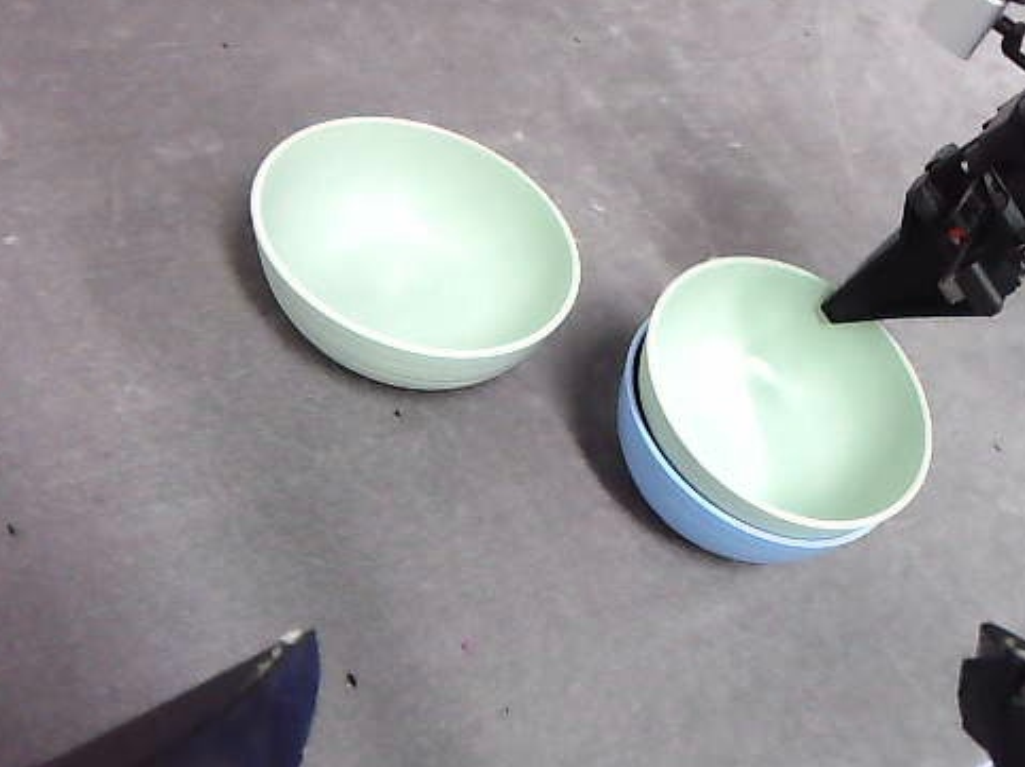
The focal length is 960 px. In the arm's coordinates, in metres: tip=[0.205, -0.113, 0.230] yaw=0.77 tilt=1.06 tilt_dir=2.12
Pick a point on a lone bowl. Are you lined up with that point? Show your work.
Lone bowl: at (409, 243)
Going straight down, the gripper lands: below the picture
Offset right in the picture ~ -0.043 m
Offset up in the picture ~ 0.309 m
Picture right, in the arm's axes = (cos(yaw), sin(yaw)) = (cos(0.77), sin(0.77)) = (0.718, 0.696)
Picture up, in the arm's axes = (-sin(yaw), cos(yaw)) = (-0.696, 0.718)
Move = offset right * picture right + offset up * picture up = -0.043 * (0.718, 0.696) + 0.309 * (-0.696, 0.718) = (-0.246, 0.192) m
Goal = tip + move = (0.205, -0.113) + (-0.246, 0.192) = (-0.041, 0.079) m
Distance to move = sqrt((-0.246)**2 + 0.192**2) = 0.312 m
Lined up (within 0.02 m)? 0.312 >= 0.02, so no
